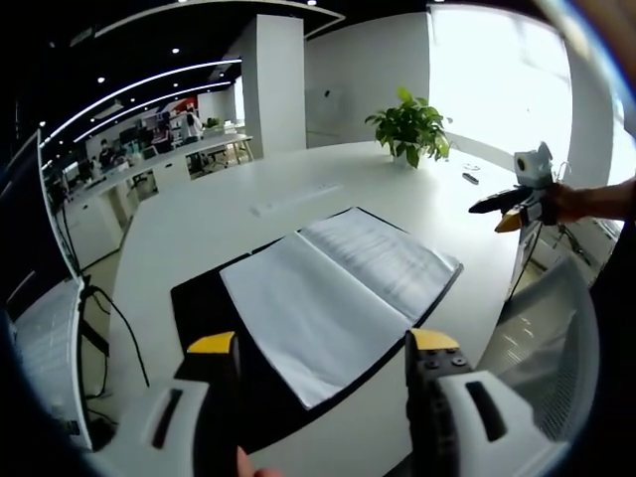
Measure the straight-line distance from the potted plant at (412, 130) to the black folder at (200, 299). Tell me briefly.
They're about 0.912 metres apart.
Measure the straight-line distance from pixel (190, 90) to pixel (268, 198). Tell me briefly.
They're about 7.022 metres apart.
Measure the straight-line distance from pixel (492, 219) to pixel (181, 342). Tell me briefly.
They're about 0.832 metres apart.
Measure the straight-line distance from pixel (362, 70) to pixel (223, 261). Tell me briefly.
They're about 3.121 metres apart.
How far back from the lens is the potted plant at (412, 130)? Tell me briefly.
The camera is 0.730 metres from the potted plant at (412, 130).
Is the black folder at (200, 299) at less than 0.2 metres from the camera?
No
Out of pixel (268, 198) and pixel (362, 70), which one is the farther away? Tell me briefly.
That would be pixel (362, 70).
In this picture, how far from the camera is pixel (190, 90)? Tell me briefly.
Pixel (190, 90) sits about 4.340 metres away.
